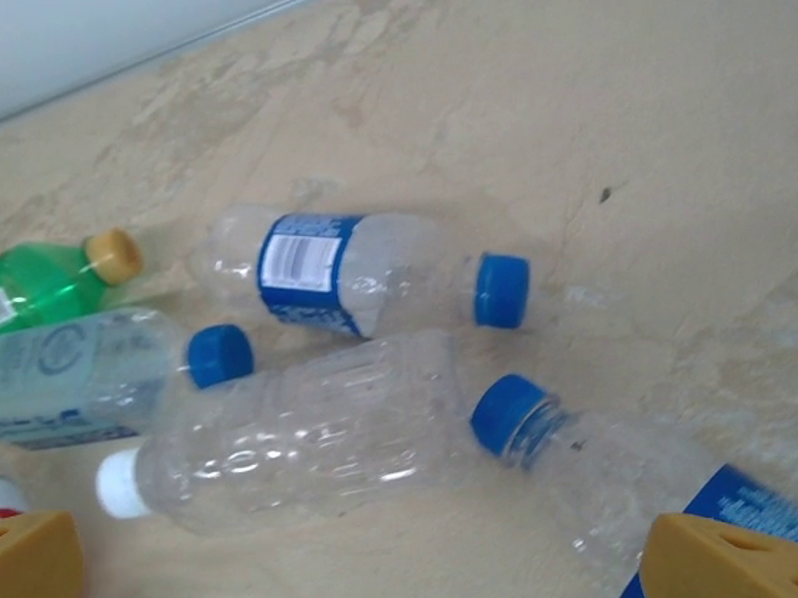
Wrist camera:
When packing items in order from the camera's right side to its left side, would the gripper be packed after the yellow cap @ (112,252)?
no
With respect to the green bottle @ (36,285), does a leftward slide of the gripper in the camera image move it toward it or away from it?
toward it
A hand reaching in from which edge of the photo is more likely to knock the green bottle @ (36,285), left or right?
left
